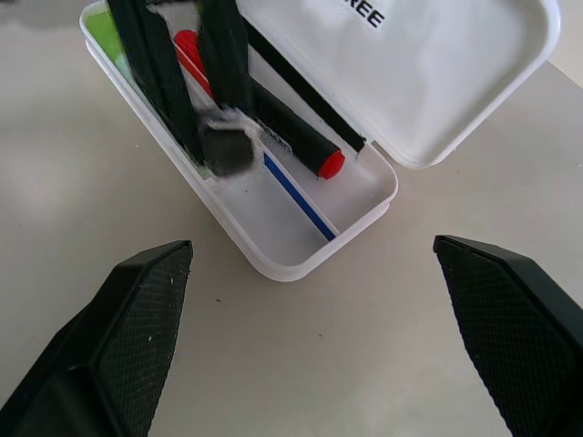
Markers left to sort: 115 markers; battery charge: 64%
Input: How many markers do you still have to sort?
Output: 115 markers
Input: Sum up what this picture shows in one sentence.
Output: An open white plastic case holding a few pens or markers sits on a plain grey-beige surface, with dark gripper parts in view.
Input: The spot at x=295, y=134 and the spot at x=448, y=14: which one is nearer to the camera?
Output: the spot at x=448, y=14
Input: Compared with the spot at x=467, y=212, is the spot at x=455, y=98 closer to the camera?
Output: yes
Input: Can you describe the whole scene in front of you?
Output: An open white plastic case lies on a smooth, greyish surface, with its lid folded back to the right. Inside are a thick black marker with a red end and other slim items in red, blue and green. My two black gripper fingers show at the lower left and right, and a blurry dark object hangs over the case.
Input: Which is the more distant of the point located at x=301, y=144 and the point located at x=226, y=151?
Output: the point located at x=301, y=144
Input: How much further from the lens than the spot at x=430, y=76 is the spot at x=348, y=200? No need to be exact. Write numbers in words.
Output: three centimetres
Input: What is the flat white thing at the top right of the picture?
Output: It's the open lid of the white plastic case.
